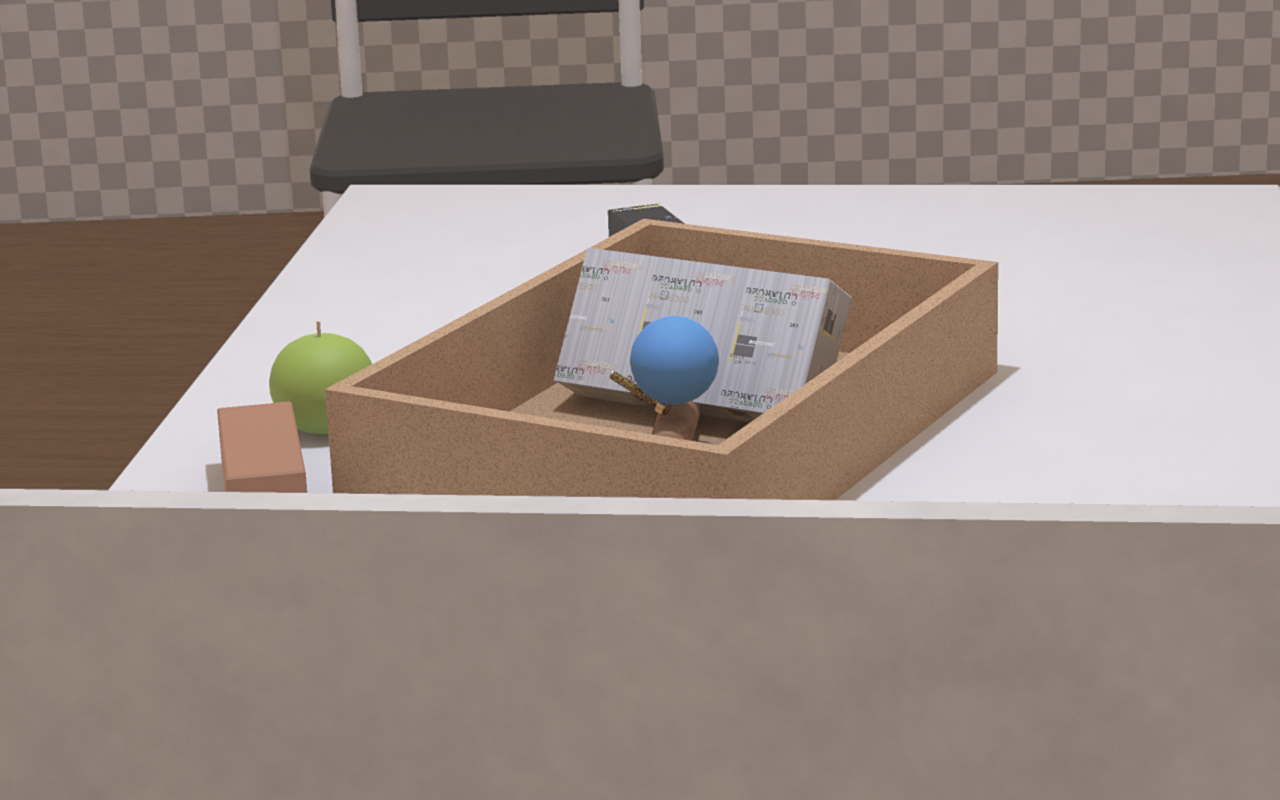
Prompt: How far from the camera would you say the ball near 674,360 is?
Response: Looks like 5.6 feet.

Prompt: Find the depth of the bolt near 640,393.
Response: The camera is 5.7 feet from the bolt near 640,393.

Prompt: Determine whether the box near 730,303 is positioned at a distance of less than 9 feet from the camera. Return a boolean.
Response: true

